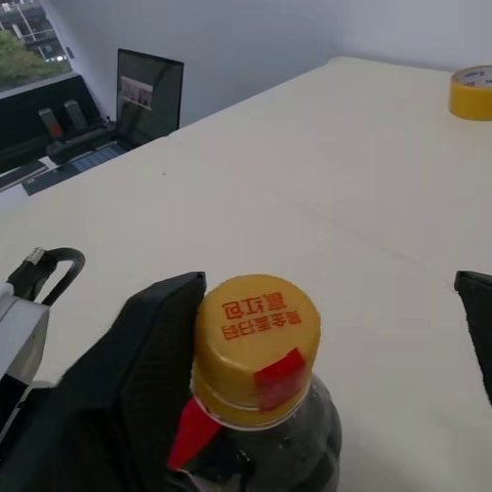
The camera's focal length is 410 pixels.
Set the gripper width for the yellow cap near (x=257, y=323): how wide is it? Tell me briefly.
Approximately 2.6 cm.
What depth would a depth sensor at the camera report for the yellow cap near (x=257, y=323)? Tell me briefly.
9.2 cm or so.
